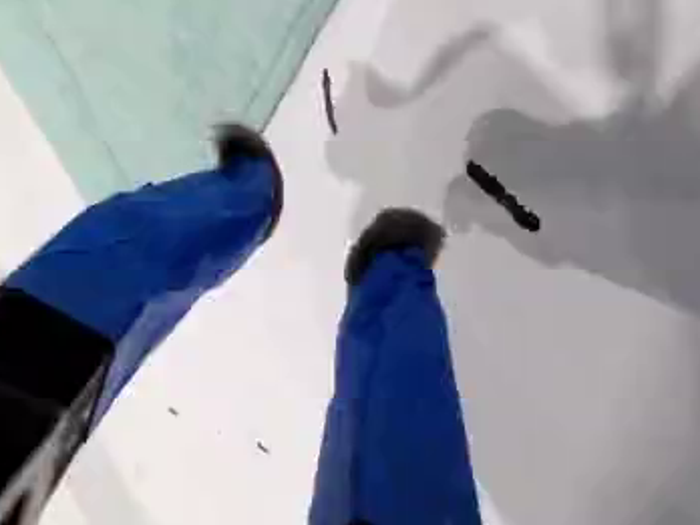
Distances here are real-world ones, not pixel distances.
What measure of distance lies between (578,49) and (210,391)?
0.147 m

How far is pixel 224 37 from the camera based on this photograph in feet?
0.677

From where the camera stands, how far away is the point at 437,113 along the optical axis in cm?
18.0

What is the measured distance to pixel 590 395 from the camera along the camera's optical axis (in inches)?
6.88

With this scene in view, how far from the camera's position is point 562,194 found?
0.545 feet

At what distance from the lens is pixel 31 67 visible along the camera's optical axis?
0.270 meters

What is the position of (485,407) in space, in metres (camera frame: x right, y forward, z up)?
(0.027, 0.195, -0.029)

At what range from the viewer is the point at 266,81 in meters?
0.205

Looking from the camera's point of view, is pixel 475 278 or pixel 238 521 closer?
pixel 475 278

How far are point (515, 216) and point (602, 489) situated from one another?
5.3 cm

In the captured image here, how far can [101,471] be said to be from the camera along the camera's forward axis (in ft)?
1.087

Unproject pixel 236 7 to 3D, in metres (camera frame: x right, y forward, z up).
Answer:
(-0.023, 0.201, 0.051)

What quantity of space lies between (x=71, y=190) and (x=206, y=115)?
0.076 metres

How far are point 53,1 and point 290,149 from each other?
81 millimetres

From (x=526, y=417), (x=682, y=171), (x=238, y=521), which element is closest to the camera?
(x=682, y=171)

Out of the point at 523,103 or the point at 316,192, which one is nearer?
the point at 523,103

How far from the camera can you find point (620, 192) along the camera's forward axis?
0.158m

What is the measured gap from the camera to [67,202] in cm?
28.2

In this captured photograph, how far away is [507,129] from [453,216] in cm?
2.2

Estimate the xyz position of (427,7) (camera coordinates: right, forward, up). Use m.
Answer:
(0.013, 0.174, 0.044)

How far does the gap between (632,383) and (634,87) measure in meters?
0.050

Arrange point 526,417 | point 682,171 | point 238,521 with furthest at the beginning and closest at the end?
1. point 238,521
2. point 526,417
3. point 682,171
